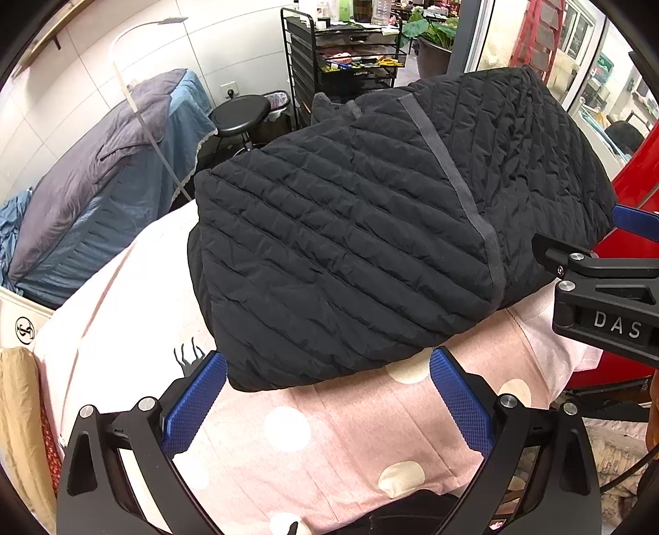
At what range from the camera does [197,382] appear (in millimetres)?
79

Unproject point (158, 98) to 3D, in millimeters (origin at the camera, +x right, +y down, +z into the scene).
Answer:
(-565, -588, 532)

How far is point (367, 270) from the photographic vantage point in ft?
0.630

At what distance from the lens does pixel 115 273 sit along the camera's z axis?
0.392m

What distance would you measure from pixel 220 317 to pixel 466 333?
0.978ft

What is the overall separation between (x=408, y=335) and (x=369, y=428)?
17.3 centimetres

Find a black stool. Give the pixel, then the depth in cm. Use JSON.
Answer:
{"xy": [243, 113], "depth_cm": 88.0}

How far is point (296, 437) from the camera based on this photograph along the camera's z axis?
0.275m

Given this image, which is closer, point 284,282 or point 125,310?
point 284,282

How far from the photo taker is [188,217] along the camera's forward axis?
426 mm

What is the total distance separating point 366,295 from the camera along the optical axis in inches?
7.59

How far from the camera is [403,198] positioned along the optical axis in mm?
186

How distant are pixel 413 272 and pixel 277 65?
1.369 meters

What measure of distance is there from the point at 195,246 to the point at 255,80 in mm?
1273

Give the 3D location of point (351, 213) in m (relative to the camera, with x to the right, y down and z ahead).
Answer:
(0.020, -0.049, 0.198)

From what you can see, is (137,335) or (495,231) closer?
(495,231)

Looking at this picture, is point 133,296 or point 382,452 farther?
point 133,296

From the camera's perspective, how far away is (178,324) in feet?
1.140
